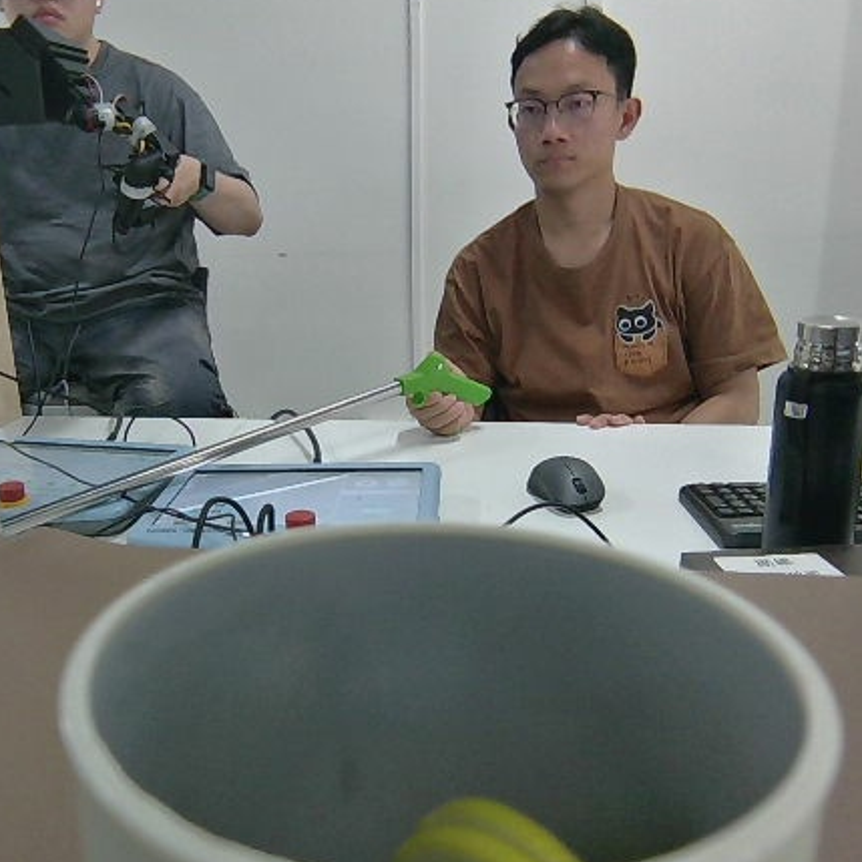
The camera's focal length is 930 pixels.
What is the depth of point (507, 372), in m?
1.527
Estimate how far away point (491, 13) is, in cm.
225.5
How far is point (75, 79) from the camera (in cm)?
122.2
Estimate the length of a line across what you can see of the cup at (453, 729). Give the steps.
Actual size ≈ 8.9 cm
Edge pixels: (61, 729), (840, 729)
Size in the image = 840 − 61 = 779 px
